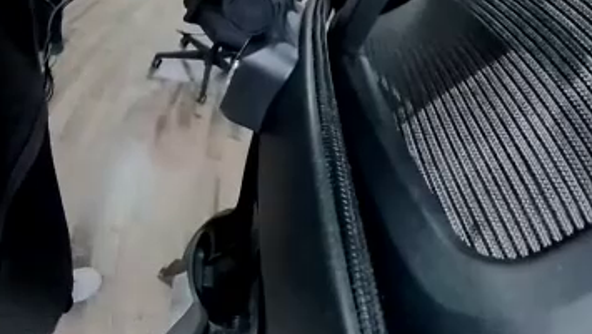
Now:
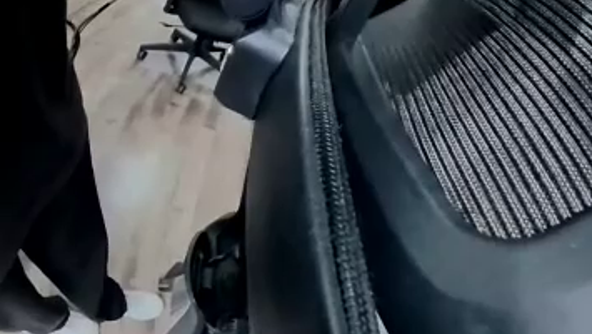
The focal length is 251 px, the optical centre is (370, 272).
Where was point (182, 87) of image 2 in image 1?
[203, 97]
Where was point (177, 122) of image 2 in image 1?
[204, 134]
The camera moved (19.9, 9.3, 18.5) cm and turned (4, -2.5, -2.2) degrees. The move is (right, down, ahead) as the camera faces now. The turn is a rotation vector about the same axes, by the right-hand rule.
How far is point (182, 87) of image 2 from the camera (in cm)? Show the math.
In image 1: (203, 97)
Lens distortion: too large to triangulate
Depth: about 104.4 cm
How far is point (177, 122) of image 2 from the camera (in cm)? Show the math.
In image 1: (204, 134)
Lens distortion: too large to triangulate
Depth: about 101.3 cm
